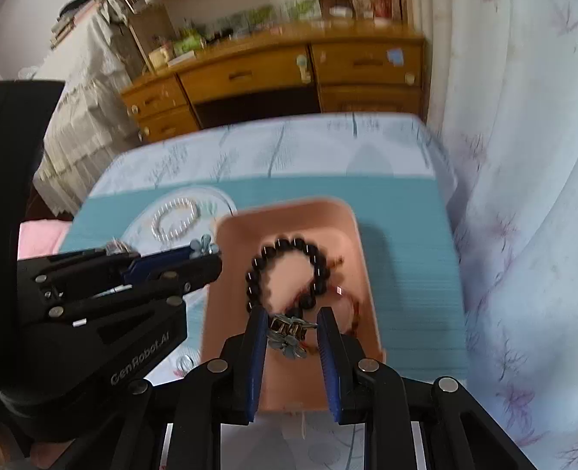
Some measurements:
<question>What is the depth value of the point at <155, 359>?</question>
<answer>7.6 centimeters</answer>
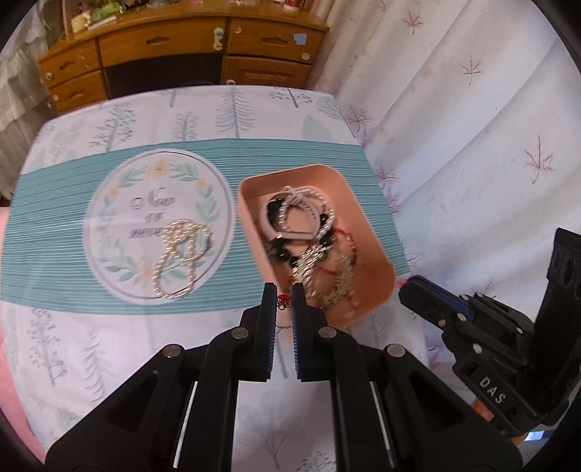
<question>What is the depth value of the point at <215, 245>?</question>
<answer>23.8 centimeters</answer>
